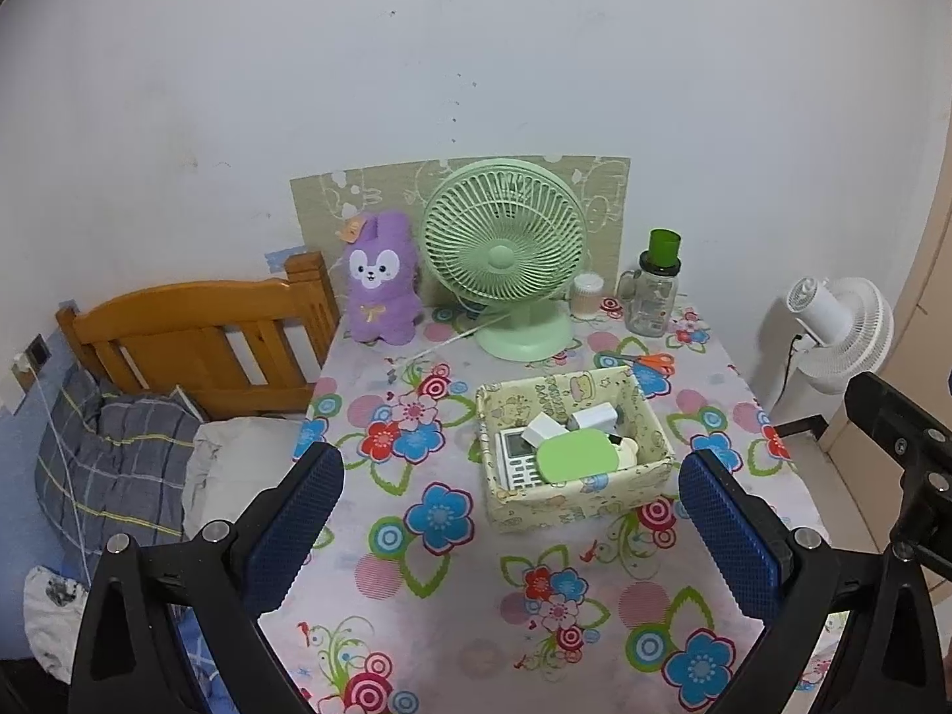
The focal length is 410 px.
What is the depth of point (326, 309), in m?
0.718
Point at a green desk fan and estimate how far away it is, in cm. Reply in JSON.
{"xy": [502, 233], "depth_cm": 47.6}
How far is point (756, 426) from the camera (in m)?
0.523
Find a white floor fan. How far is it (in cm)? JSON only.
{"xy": [846, 316], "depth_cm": 66.7}
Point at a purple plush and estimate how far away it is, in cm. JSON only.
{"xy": [384, 304], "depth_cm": 65.2}
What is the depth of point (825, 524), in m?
0.986
